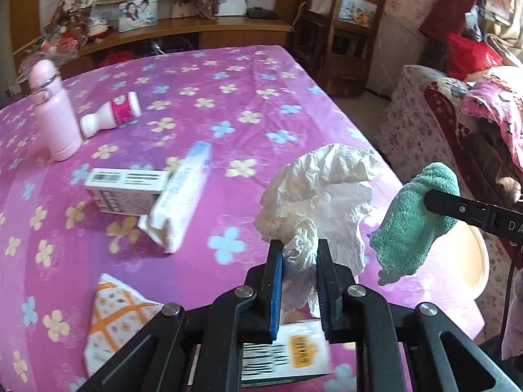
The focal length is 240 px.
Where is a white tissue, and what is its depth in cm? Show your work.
Position in the image: (322, 195)
Edges: (255, 219), (360, 234)
Apparent size = √((360 − 255)² + (234 − 219)²) = 106 px
True size ≈ 5.6 cm
Depth = focal length × true size ÷ apparent size = 240 × 5.6 ÷ 106 = 12.7 cm
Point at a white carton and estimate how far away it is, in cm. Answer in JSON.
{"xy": [126, 191], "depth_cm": 19.2}
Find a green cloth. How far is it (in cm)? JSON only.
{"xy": [405, 235], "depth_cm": 17.9}
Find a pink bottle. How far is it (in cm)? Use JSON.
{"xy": [123, 108], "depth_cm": 29.0}
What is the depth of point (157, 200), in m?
0.193
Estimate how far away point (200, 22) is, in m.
1.051
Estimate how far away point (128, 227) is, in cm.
21.4
